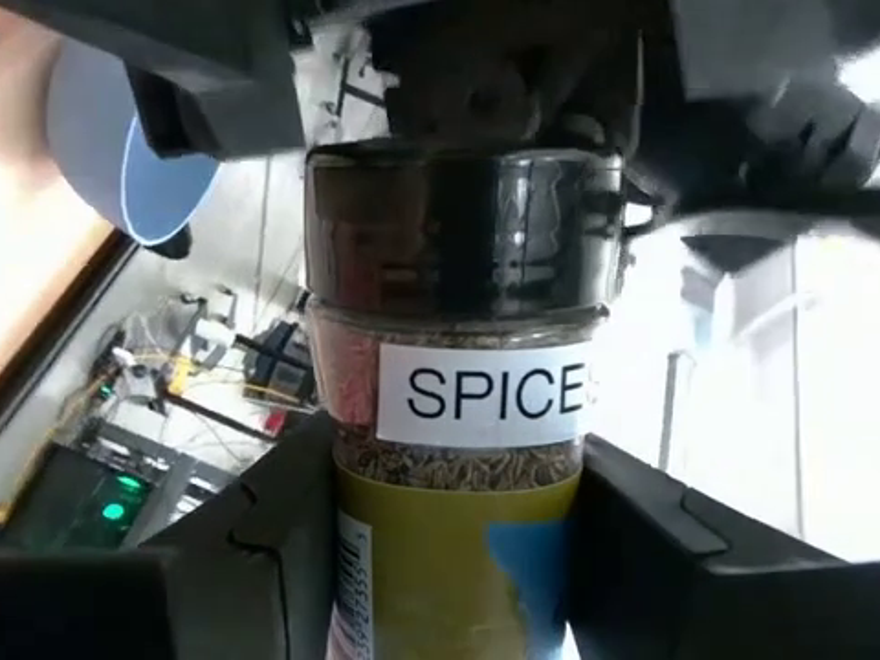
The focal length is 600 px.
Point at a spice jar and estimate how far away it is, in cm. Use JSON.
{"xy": [462, 239], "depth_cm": 6.8}
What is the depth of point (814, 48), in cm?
8.7
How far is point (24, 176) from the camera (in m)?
0.347
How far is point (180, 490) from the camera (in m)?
2.928
